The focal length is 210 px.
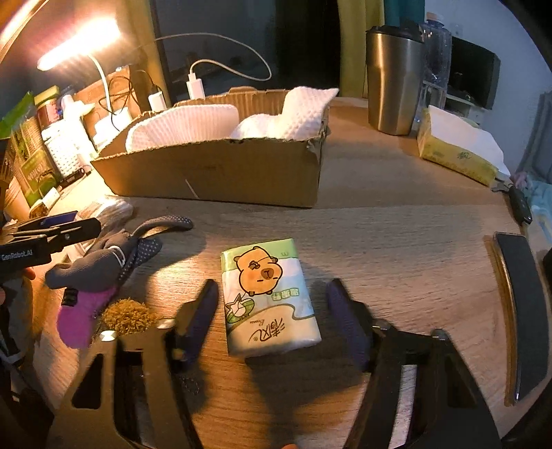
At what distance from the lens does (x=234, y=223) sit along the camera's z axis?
0.577 feet

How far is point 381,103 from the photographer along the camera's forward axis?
0.235m

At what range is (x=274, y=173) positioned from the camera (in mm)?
150

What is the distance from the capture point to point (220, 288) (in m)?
0.137

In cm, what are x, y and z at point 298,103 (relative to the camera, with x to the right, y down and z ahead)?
(2.1, -9.8, 15.0)

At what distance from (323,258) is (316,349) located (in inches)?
2.49

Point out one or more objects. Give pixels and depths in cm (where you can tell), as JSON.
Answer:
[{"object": "steel tumbler", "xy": [393, 86], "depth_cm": 20.5}, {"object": "purple sock", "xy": [79, 318]}, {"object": "desk lamp", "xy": [79, 48]}]

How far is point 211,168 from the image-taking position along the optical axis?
0.155 m

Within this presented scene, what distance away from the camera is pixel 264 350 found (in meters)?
0.087

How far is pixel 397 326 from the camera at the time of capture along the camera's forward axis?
10.4cm

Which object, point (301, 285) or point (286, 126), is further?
point (286, 126)

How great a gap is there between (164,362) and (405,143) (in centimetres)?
33.5

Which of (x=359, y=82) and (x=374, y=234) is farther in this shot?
(x=359, y=82)

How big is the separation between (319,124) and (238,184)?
7.8 centimetres

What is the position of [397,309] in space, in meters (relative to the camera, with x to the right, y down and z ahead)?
(0.079, 0.054, 0.111)

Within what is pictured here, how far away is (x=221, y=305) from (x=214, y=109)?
0.175 meters

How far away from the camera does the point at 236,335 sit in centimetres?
9.1

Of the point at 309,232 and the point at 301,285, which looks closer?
the point at 301,285
